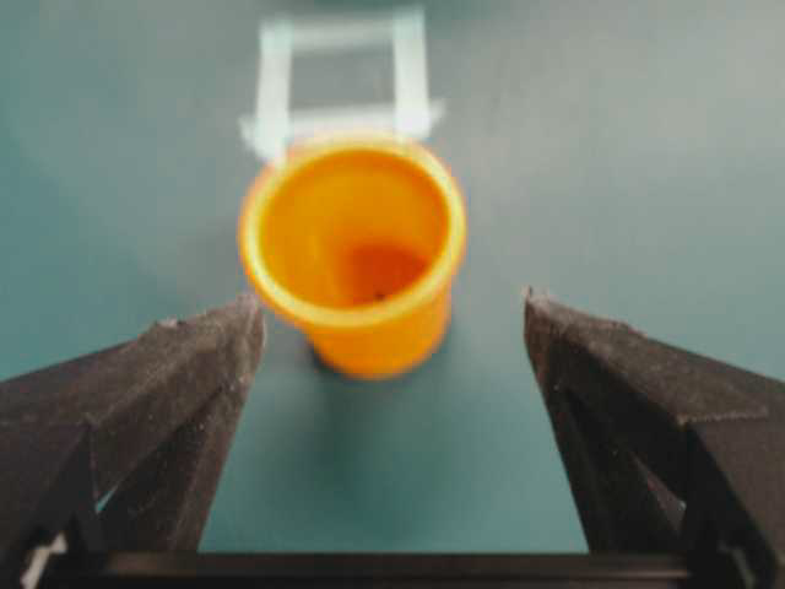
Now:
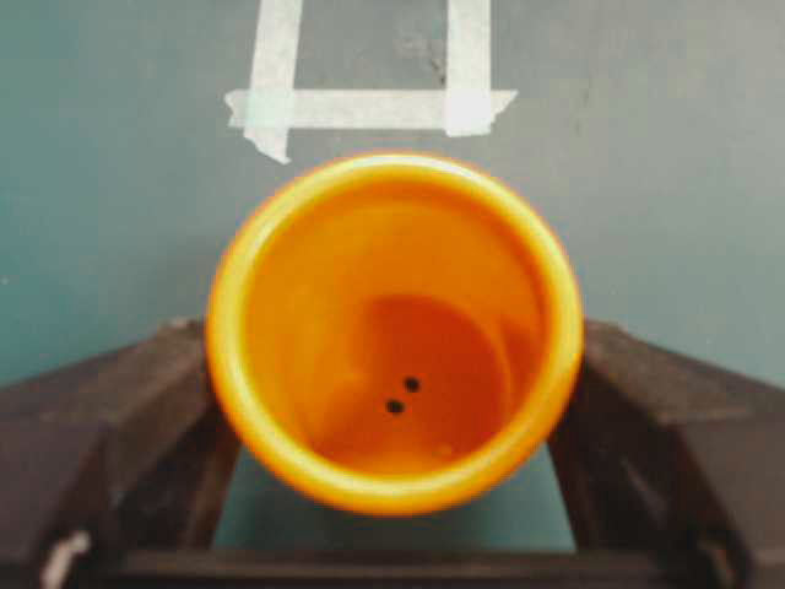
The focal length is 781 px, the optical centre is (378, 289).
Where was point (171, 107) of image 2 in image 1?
[203, 130]
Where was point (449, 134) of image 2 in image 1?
[397, 134]
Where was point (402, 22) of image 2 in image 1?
[363, 61]
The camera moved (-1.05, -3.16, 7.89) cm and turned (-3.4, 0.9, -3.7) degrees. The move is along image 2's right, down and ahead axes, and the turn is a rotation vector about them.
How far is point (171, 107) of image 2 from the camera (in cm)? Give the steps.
Same point in image 1: (203, 130)
Lens distortion: small
Without the rotation = (203, 130) rotated by (3.4, -0.9, 3.7) degrees = (200, 69)
Disparity in y = 69 - 107 = -38 px
Pixels from centre = 69 - 289 = -220 px
Depth = (focal length · move down - pixels from centre · move ahead) / disparity = (781 · (-3.16) - (-220) · 7.89) / (-38) = (-2467.96 - (-1735.8)) / (-38) = -732.16 / (-38) = 19.3 cm
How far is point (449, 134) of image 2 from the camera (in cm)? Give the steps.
Same point in image 1: (397, 134)
Lens distortion: small
Without the rotation = (397, 134) rotated by (3.4, -0.9, 3.7) degrees = (397, 86)
Disparity in x = 397 - 449 = -52 px
Pixels from centre = 397 - 378 = 19 px
Depth = (focal length · move right - pixels from centre · move ahead) / disparity = (781 · (-1.05) - 19 · 7.89) / (-52) = (-820.05 - 149.91) / (-52) = -969.96 / (-52) = 18.7 cm
